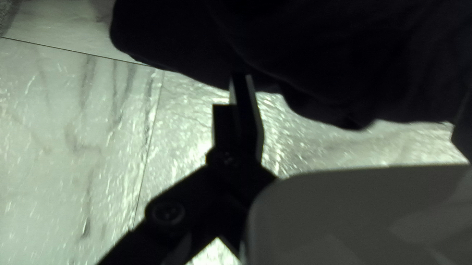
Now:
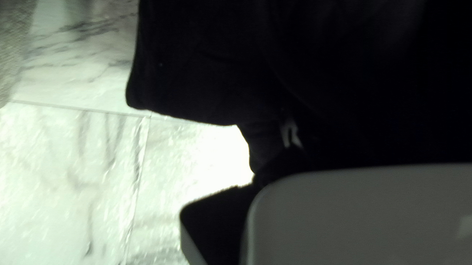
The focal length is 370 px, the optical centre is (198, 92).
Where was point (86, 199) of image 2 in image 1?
[86, 166]
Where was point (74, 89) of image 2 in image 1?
[78, 29]
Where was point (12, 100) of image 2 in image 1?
[6, 35]
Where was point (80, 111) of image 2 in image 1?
[85, 55]
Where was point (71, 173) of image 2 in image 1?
[69, 131]
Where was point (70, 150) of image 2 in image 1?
[69, 103]
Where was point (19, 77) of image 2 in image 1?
[16, 8]
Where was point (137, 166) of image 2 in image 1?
[147, 128]
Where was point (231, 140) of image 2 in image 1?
hidden
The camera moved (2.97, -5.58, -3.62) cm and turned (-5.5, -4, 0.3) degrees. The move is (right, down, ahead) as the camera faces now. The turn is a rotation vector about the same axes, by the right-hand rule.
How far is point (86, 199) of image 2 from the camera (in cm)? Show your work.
In image 1: (86, 166)
Lens distortion: small
With the camera's turn undone = (86, 166) rotated by (5.5, 4, -0.3) degrees = (115, 129)
Shift in y = 129 - 199 = -70 px
Pixels from centre = 129 - 92 = 37 px
Depth = (focal length * move down - pixels from centre * move ahead) / shift = (370 * (-5.58) - 37 * (-3.62)) / (-70) = (-2064.6 - (-133.94)) / (-70) = -1930.66 / (-70) = 27.6 cm
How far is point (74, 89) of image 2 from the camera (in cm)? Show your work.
In image 1: (78, 29)
Lens distortion: small
With the camera's turn undone = (78, 29) rotated by (5.5, 4, -0.3) degrees = (103, -6)
Shift in y = -6 - 89 = -95 px
Pixels from centre = -6 - 92 = -98 px
Depth = (focal length * move down - pixels from centre * move ahead) / shift = (370 * (-5.58) - (-98) * (-3.62)) / (-95) = (-2064.6 - 354.76) / (-95) = -2419.36 / (-95) = 25.5 cm
